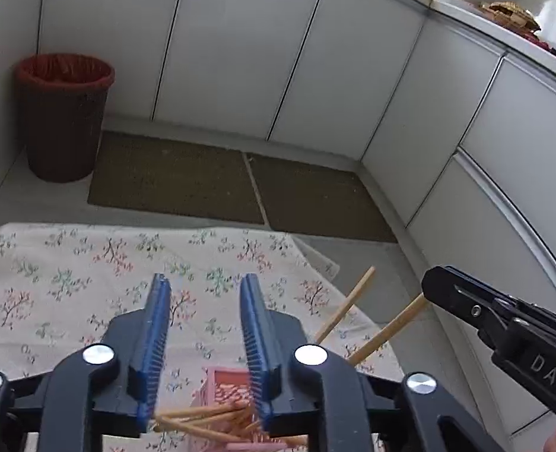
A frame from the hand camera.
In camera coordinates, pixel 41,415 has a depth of 0.06 m.
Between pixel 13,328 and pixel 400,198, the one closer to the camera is pixel 13,328.
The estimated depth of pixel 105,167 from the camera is 0.97 m.
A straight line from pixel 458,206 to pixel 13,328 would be 1.05 m long.
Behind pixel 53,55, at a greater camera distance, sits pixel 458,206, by 0.18 m.
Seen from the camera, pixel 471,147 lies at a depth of 0.92 m.
